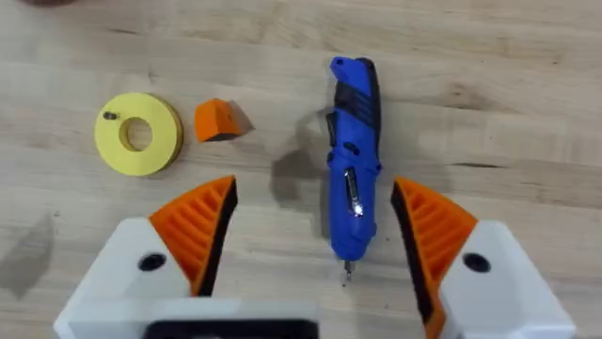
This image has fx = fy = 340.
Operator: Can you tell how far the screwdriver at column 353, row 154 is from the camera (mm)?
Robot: 340
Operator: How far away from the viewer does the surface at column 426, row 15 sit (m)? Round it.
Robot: 0.36
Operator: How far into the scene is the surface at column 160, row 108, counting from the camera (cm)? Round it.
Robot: 36
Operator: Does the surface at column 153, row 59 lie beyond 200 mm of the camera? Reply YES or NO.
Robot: YES
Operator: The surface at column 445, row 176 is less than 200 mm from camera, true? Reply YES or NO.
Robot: NO
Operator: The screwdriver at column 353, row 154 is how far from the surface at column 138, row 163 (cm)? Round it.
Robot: 23
